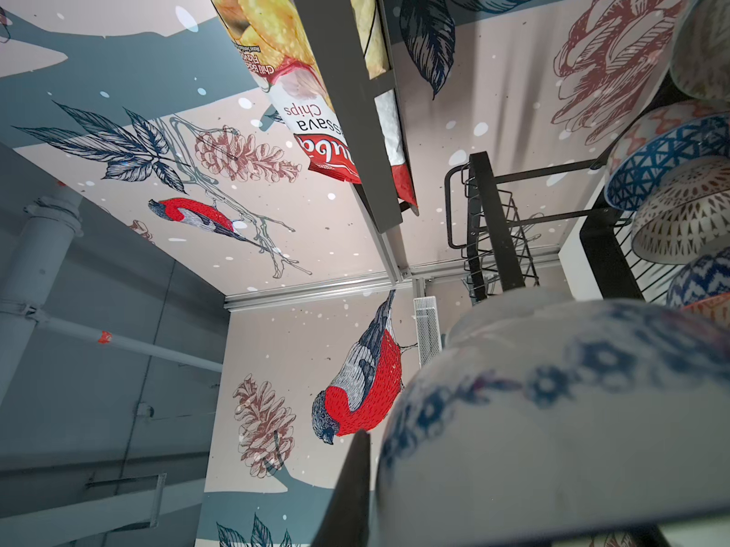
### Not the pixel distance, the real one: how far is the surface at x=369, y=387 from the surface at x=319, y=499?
I get 9.9 inches.

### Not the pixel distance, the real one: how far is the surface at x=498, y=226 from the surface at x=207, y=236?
I get 25.7 inches.

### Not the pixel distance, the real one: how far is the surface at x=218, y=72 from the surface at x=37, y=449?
I get 109.9 inches.

